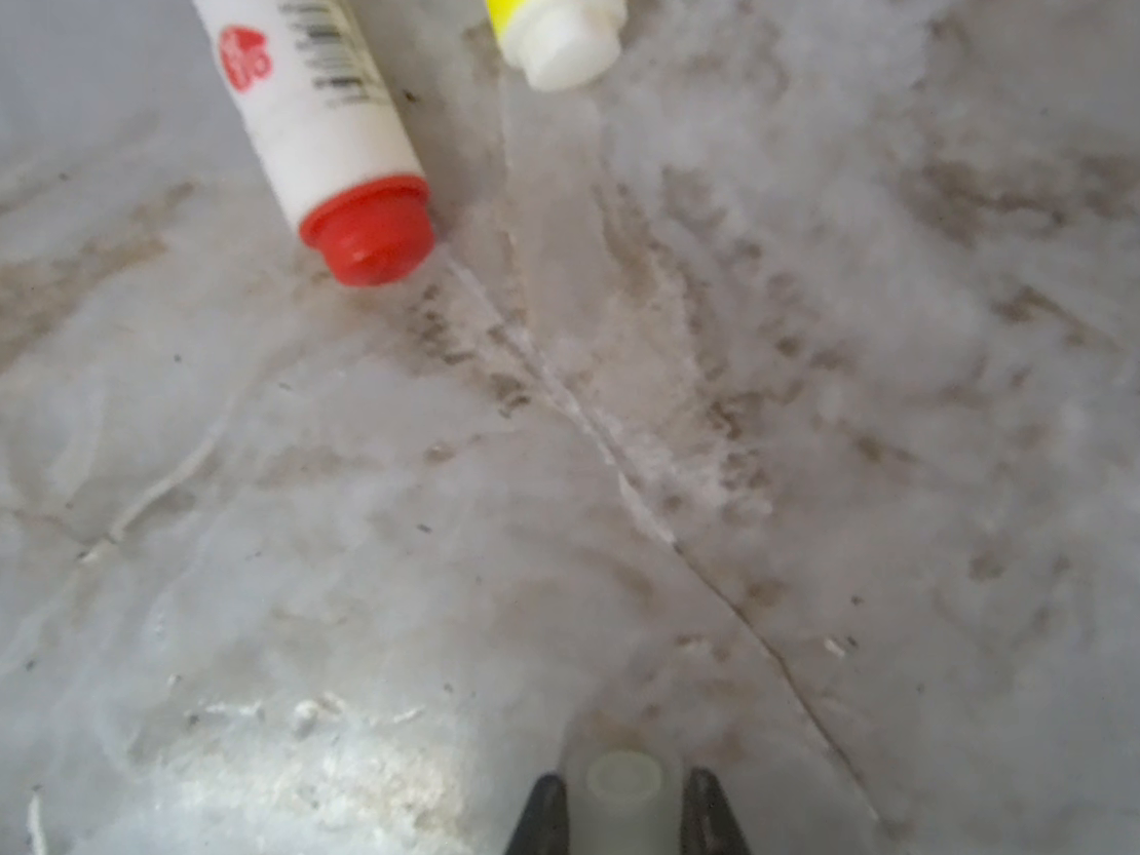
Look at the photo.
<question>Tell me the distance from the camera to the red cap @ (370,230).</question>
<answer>About 78mm.</answer>
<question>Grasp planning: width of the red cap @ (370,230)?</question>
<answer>About 13mm.</answer>
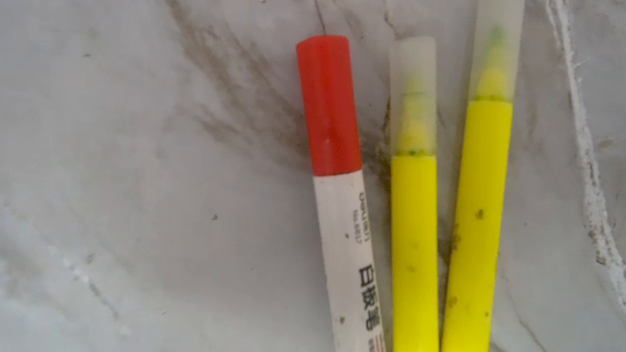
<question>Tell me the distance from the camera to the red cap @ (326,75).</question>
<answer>About 123mm.</answer>
